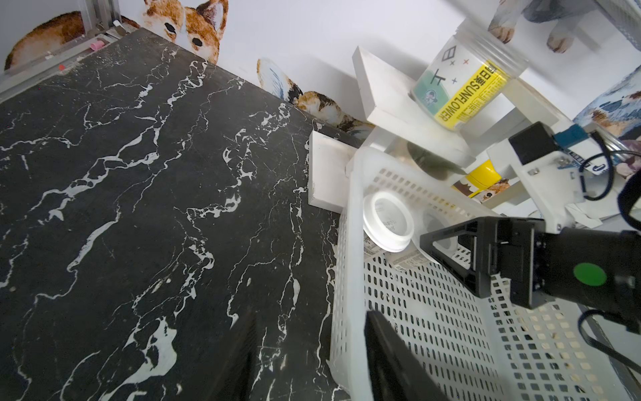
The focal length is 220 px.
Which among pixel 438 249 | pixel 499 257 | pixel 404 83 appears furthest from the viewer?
pixel 404 83

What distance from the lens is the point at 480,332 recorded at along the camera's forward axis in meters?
0.334

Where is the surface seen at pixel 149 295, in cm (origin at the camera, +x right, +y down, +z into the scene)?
(-14.4, 8.3, 19.7)

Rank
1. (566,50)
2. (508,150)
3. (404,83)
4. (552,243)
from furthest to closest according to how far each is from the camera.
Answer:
(566,50) > (404,83) > (508,150) > (552,243)

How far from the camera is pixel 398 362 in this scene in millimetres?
67

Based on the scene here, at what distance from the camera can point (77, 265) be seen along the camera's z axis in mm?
187

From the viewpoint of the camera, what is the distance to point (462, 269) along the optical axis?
0.775 feet

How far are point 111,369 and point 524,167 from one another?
0.385 m

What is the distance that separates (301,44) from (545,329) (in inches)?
22.20

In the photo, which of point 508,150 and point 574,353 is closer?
point 508,150

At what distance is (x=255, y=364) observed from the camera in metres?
0.080

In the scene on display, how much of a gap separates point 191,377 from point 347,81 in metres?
0.468

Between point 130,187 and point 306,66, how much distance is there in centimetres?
34.8

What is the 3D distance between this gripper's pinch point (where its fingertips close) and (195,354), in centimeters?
15.6

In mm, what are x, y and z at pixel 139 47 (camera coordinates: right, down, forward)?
(-280, -223, 360)

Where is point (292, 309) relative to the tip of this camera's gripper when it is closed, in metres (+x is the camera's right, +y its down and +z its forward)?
(-0.023, 0.065, 0.148)

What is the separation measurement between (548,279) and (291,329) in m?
0.230

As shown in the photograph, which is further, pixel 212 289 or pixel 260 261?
pixel 260 261

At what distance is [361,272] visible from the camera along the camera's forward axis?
181mm

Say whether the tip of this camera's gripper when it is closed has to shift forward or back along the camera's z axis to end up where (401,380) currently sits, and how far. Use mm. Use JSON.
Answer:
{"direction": "back", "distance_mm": 30}

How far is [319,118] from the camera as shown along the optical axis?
50.3 centimetres

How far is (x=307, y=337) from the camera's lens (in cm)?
23.5

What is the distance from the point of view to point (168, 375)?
175 millimetres

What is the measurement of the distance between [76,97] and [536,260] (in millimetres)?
505

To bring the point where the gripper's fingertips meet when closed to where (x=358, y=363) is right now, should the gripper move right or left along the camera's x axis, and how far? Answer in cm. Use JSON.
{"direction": "right", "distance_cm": 2.8}

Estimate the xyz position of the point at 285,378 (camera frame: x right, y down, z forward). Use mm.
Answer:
(-26, 158, 207)
